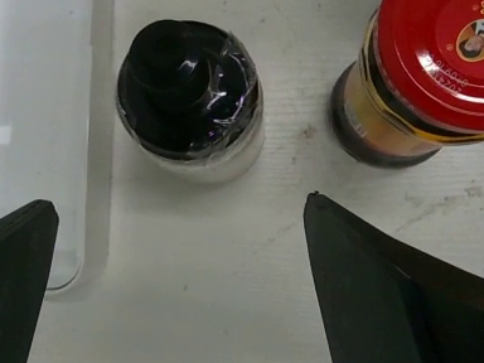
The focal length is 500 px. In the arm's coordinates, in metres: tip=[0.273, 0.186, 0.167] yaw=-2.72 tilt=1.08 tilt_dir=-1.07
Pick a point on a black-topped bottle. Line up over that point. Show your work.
Black-topped bottle: at (188, 85)
Spot straight below the gripper: (226, 227)
Error right in the picture ≈ 0.002 m
Error up in the picture ≈ 0.043 m
Picture right, in the arm's axes = (cos(yaw), sin(yaw)) = (cos(-2.72), sin(-2.72)) = (-0.912, -0.409)
Picture up, in the arm's axes = (-sin(yaw), cos(yaw)) = (0.409, -0.912)
Move = error right · picture right + error up · picture up = 0.002 · (-0.912, -0.409) + 0.043 · (0.409, -0.912) = (0.016, -0.040) m
New position = tip + move = (0.273, 0.186) + (0.016, -0.040) = (0.289, 0.146) m
Distance to move = √(0.016² + (-0.040)²) = 0.043 m
Lined up before the move (within 0.02 m)? 0.043 ≥ 0.02, so no
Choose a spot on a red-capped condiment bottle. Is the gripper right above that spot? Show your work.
Red-capped condiment bottle: at (474, 49)
Spot straight below the gripper: (226, 227)
Error right in the picture ≈ 0.094 m
Error up in the picture ≈ 0.049 m
Picture right, in the arm's axes = (cos(yaw), sin(yaw)) = (cos(-2.72), sin(-2.72)) = (-0.912, -0.409)
Picture up, in the arm's axes = (-sin(yaw), cos(yaw)) = (0.409, -0.912)
Move = error right · picture right + error up · picture up = 0.094 · (-0.912, -0.409) + 0.049 · (0.409, -0.912) = (-0.066, -0.083) m
New position = tip + move = (0.273, 0.186) + (-0.066, -0.083) = (0.207, 0.103) m
Distance to move = √((-0.066)² + (-0.083)²) = 0.106 m
Lined up (within 0.02 m)? 0.106 ≥ 0.02, so no
